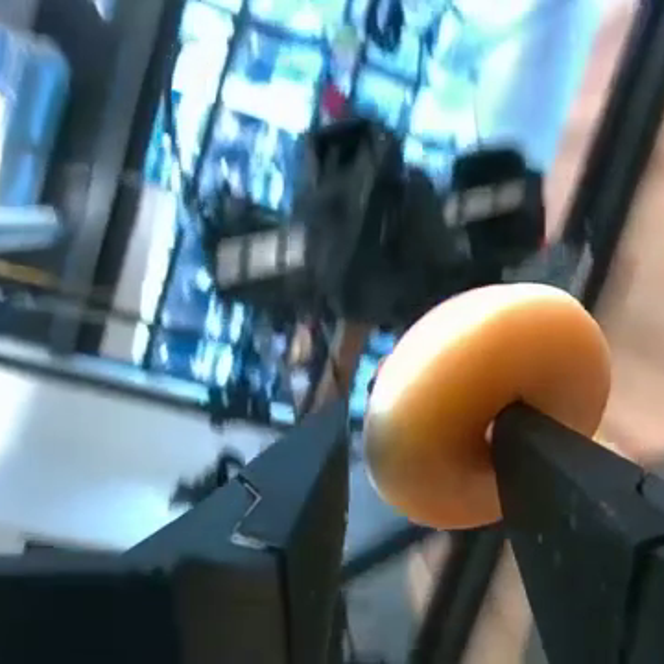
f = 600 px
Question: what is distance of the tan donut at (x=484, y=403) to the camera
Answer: Somewhere near 9.9 cm.

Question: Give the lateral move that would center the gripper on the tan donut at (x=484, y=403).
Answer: Should be 0.8 cm to the right.

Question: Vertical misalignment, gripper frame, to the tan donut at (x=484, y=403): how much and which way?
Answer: I'd say 0.9 cm up.

